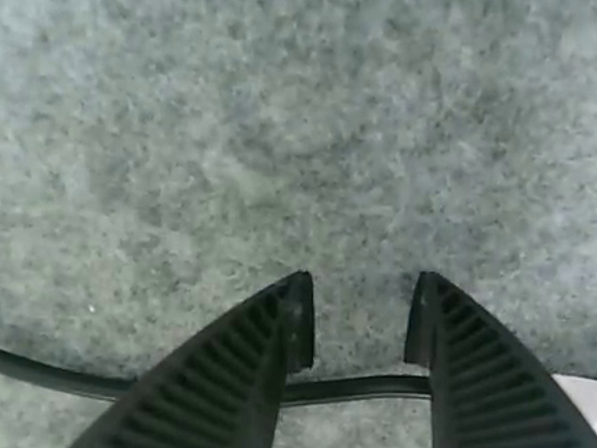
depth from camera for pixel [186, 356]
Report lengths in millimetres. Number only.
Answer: 102
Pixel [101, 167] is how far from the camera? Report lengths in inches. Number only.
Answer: 4.8
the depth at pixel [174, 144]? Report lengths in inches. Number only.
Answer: 4.7
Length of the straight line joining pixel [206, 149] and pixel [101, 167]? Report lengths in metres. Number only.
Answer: 0.020
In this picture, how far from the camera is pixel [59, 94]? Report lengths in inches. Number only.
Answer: 4.7
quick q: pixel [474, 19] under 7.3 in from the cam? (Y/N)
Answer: Y.
